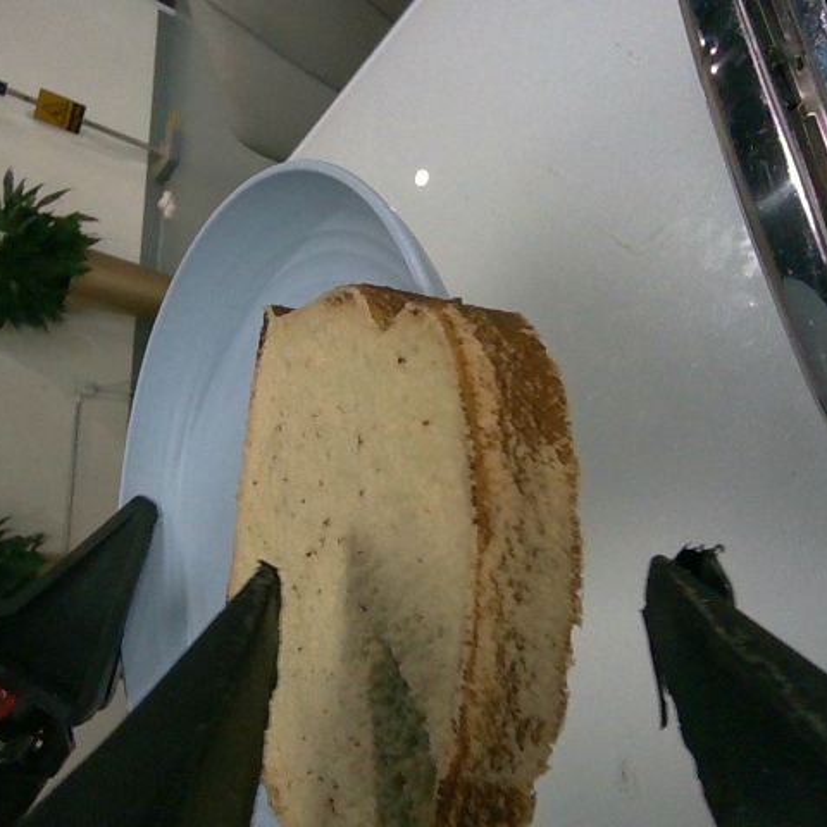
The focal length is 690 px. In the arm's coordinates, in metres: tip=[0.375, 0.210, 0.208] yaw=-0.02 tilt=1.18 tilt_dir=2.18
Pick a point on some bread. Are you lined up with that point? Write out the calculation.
Bread: at (409, 502)
Spot straight below the gripper: (429, 575)
Offset right in the image ≈ 0.000 m
Offset up in the image ≈ 0.010 m
Image right, in the arm's axes = (cos(yaw), sin(yaw)) = (cos(-0.02), sin(-0.02)) = (1.000, -0.020)
Image up, in the arm's axes = (-sin(yaw), cos(yaw)) = (0.020, 1.000)
Move = offset right * image right + offset up * image up = 0.000 * (1.000, -0.020) + 0.010 * (0.020, 1.000) = (0.000, 0.010) m
Goal = tip + move = (0.375, 0.210) + (0.000, 0.010) = (0.375, 0.220) m
Length of the move = sqrt(0.000^2 + 0.010^2) = 0.010 m
Lined up (within 0.02 m)? 0.010 < 0.02, so yes
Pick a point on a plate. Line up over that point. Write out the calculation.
Plate: at (195, 398)
Spot straight below the gripper: (429, 575)
Offset right in the image ≈ -0.168 m
Offset up in the image ≈ 0.081 m
Image right, in the arm's axes = (cos(yaw), sin(yaw)) = (cos(-0.02), sin(-0.02)) = (1.000, -0.020)
Image up, in the arm's axes = (-sin(yaw), cos(yaw)) = (0.020, 1.000)
Move = offset right * image right + offset up * image up = -0.168 * (1.000, -0.020) + 0.081 * (0.020, 1.000) = (-0.166, 0.084) m
Goal = tip + move = (0.375, 0.210) + (-0.166, 0.084) = (0.209, 0.294) m
Length of the move = sqrt((-0.166)^2 + 0.084^2) = 0.186 m
Lined up before moving (within 0.02 m)? 0.186 >= 0.02, so no
